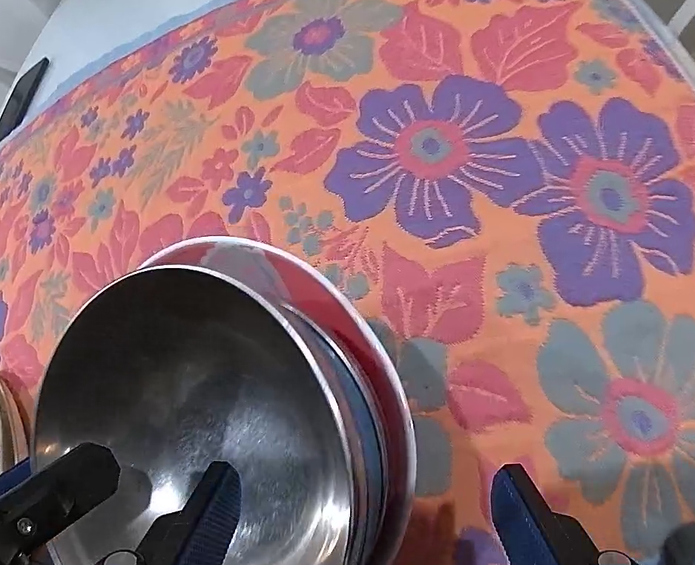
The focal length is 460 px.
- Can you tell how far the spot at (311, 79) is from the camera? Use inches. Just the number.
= 11.3
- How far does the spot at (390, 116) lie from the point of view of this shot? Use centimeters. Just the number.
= 25.3
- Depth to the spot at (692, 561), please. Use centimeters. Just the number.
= 11.2
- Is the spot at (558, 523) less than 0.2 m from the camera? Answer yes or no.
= yes
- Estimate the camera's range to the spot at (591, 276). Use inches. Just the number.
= 7.2
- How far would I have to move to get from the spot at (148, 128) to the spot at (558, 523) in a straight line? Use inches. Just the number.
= 14.5
